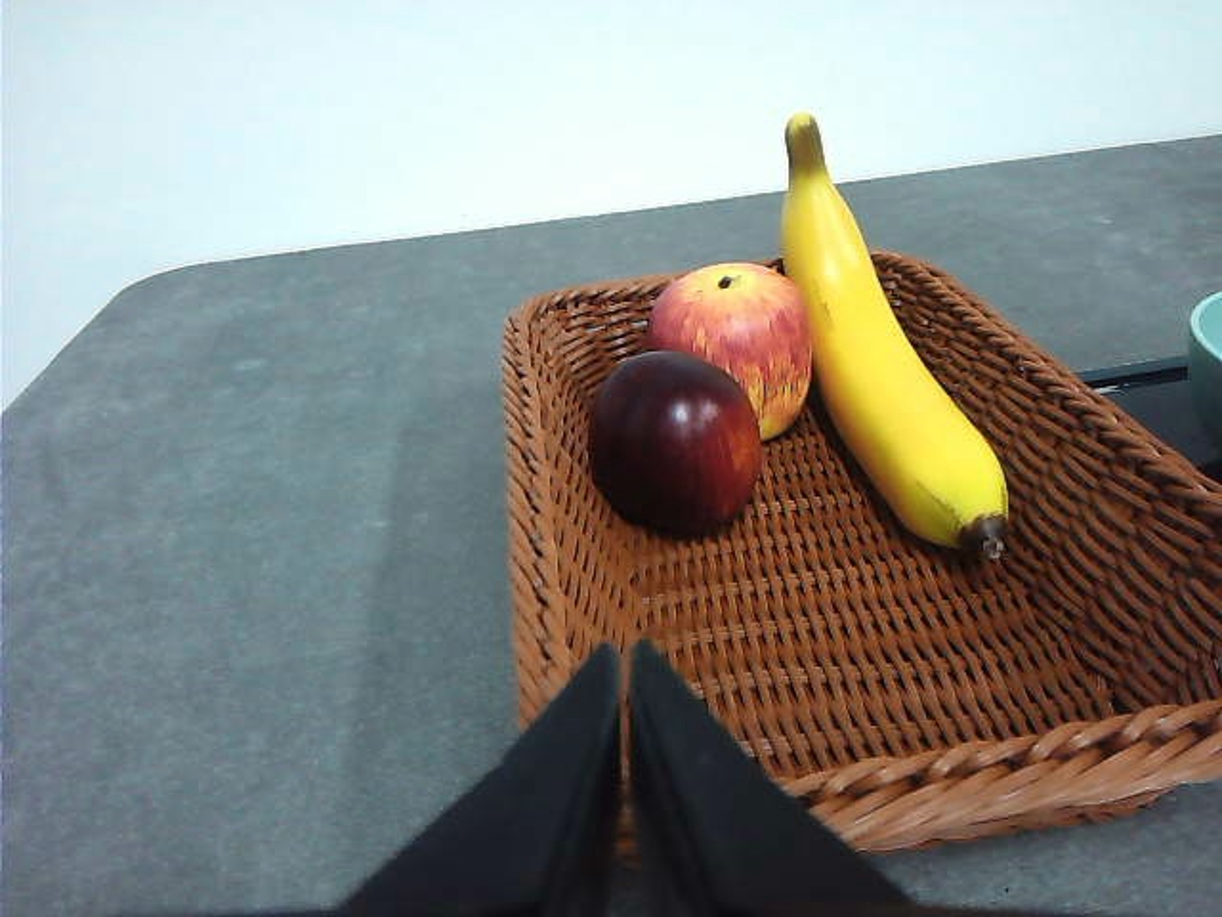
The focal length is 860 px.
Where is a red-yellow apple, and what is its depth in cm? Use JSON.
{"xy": [736, 335], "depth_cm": 33.7}
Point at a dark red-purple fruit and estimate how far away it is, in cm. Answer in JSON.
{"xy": [674, 438], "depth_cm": 29.6}
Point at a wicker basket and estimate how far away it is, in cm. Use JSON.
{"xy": [573, 574], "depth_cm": 24.7}
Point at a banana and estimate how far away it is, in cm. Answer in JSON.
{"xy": [879, 365], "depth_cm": 33.7}
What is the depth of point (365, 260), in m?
0.657
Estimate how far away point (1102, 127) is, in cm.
74.3
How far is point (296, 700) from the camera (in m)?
0.284
